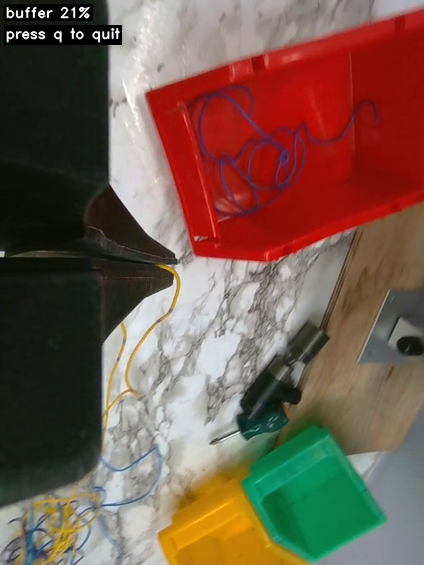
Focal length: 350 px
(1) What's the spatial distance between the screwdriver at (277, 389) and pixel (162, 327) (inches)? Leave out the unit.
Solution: 6
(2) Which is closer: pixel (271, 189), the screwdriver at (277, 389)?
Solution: pixel (271, 189)
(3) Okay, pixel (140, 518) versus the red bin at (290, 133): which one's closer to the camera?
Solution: red bin at (290, 133)
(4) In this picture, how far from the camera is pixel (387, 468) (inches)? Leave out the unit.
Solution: 22
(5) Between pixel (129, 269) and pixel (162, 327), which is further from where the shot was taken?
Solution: pixel (162, 327)
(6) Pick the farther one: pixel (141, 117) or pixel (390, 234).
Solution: pixel (390, 234)
